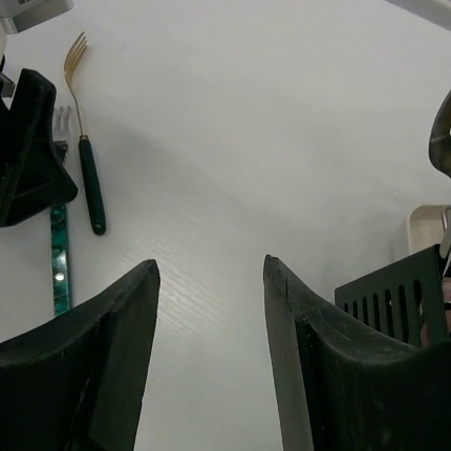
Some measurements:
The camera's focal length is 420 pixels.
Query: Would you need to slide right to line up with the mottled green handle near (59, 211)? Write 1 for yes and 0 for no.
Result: 0
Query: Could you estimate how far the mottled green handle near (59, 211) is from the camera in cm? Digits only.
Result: 33.2
